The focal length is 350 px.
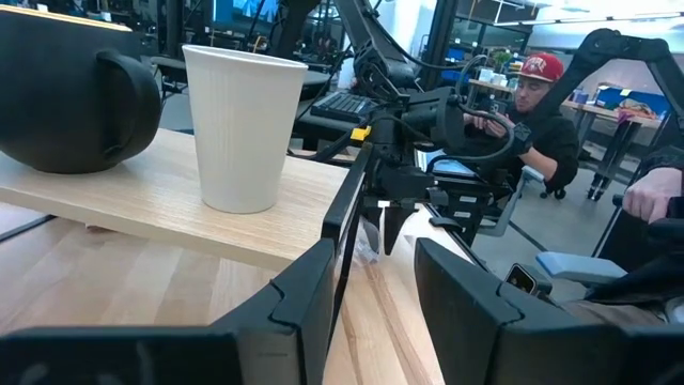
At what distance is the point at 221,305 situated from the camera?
1.205ft

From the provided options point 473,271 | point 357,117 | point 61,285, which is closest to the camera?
point 473,271

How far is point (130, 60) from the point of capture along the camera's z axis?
0.228 metres

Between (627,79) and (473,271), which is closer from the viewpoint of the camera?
(473,271)

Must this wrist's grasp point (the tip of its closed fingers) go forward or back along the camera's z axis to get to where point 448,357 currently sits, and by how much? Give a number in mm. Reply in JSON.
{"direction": "back", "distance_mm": 28}

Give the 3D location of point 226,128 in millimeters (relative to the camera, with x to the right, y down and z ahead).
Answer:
(-75, -42, 218)

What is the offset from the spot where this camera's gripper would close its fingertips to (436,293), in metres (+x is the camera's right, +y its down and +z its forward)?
(0.013, 0.005, -0.023)

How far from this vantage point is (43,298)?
33.5cm

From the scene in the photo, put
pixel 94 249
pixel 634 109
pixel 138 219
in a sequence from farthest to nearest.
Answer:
pixel 634 109 → pixel 94 249 → pixel 138 219

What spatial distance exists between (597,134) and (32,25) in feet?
14.338

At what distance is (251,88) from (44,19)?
130 mm

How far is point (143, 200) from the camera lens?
243 millimetres

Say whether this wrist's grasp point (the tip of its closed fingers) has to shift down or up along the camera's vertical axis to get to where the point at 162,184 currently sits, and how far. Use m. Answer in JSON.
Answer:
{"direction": "up", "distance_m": 0.028}

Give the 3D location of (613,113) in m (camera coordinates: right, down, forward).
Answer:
(2.679, -0.815, 3.403)

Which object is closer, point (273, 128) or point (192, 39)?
point (273, 128)

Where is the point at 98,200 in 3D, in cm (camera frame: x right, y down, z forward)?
(-16.7, 0.3, 23.3)

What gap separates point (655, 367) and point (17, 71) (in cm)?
30.0

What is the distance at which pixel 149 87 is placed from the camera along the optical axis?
23.0 cm

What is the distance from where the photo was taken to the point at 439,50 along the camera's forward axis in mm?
705

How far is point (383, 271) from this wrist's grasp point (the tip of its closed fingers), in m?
0.380

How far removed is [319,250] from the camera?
9.4cm

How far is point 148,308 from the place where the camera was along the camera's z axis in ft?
1.136

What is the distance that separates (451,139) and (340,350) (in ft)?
0.860

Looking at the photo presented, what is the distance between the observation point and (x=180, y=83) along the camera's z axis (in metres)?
1.185

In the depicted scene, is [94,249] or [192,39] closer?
[94,249]

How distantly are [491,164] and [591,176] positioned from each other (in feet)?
11.909

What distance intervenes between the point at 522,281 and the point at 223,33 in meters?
1.061
